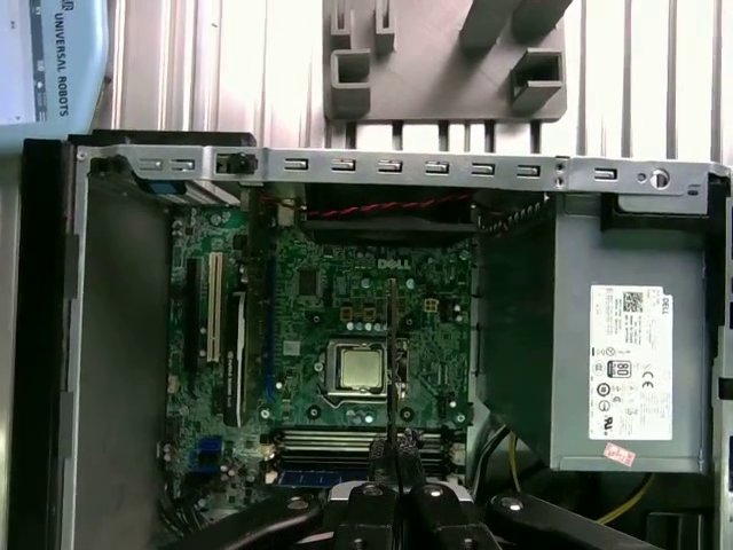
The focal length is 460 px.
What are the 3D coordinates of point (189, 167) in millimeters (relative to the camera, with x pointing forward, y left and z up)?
(212, 82, 53)

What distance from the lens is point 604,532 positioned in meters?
0.093

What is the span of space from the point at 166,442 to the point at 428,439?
20.8cm

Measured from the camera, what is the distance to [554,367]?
22.9 centimetres

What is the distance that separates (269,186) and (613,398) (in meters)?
0.204

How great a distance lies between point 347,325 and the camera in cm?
36.2

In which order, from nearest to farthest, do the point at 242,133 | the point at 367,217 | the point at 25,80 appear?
the point at 367,217, the point at 242,133, the point at 25,80

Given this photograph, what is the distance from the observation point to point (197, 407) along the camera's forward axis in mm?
364

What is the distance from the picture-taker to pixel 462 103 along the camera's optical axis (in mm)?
382

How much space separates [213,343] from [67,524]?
6.12 inches

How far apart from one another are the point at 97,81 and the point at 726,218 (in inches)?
16.57

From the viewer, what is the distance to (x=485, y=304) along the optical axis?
35.9 cm

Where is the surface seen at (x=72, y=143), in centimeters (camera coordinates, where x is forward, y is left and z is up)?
(22.0, 14.3, 6.7)

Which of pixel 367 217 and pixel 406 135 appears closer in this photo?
pixel 367 217

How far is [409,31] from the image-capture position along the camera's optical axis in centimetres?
38.1

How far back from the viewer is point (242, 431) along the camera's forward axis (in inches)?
14.38

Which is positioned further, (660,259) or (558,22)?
(558,22)
